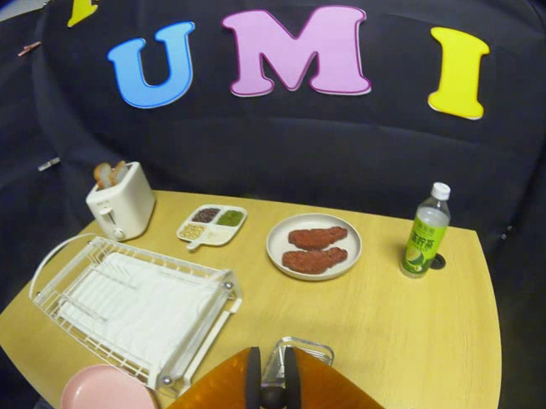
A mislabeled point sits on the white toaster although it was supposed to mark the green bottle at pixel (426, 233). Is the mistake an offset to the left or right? left
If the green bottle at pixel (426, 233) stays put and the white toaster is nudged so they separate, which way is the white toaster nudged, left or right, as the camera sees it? left
